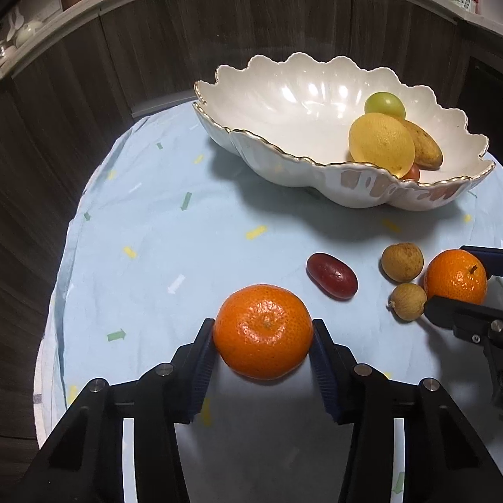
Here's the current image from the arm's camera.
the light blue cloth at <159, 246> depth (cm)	15.6
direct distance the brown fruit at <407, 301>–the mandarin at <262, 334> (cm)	8.5
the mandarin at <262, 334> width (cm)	4.3
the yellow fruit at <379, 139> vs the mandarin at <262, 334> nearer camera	mandarin
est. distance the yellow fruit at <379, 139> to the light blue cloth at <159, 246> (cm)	17.5
